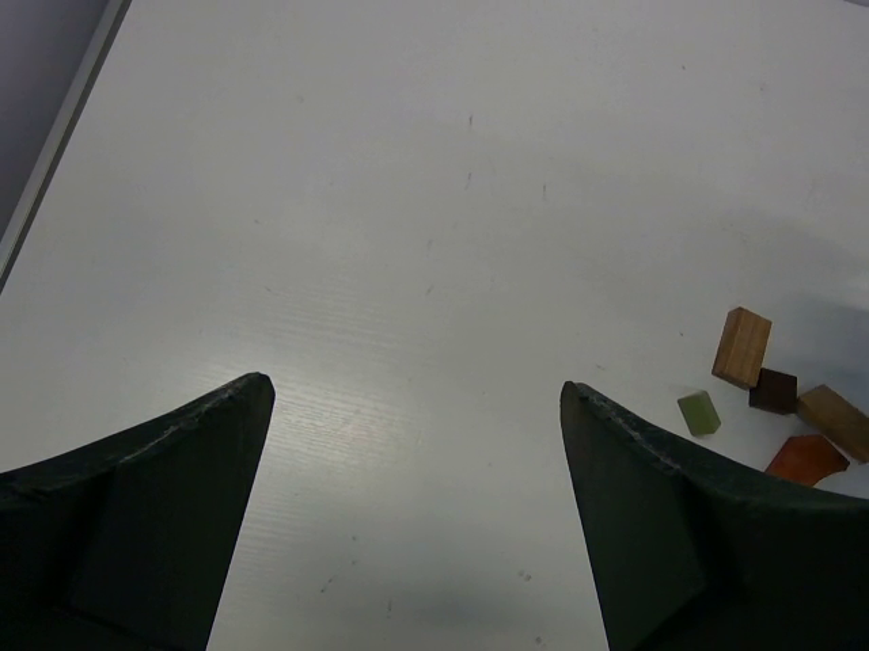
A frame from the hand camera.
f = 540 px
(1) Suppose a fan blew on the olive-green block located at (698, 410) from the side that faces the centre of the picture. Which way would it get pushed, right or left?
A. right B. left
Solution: A
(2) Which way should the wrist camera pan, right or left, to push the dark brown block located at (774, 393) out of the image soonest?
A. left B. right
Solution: A
